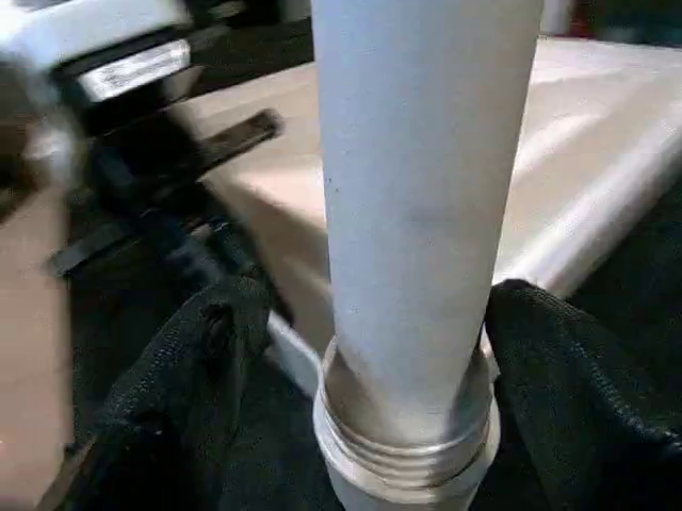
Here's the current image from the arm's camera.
[request] Which of these is closer to the viewer: pixel (155, 62) or pixel (653, 341)? Answer in a sentence.
[reply] I'd say pixel (155, 62).
[request] Is the distance from the camera to pixel (175, 46) greater than the distance to pixel (296, 405)? Yes or no?
[reply] no
[request] How far is pixel (416, 462) from me, looking through this camera? No need to be exact. Tell me briefly.
[reply] Around 9 cm.
[request] What's the z-distance of pixel (104, 85) from the camera? No need to be exact. Answer in a sentence.
[reply] The camera is 14 cm from pixel (104, 85).
[request] Give me the range from the camera to pixel (274, 390). No need to be exact. Tell me briefly.
[reply] Maybe 18 cm.
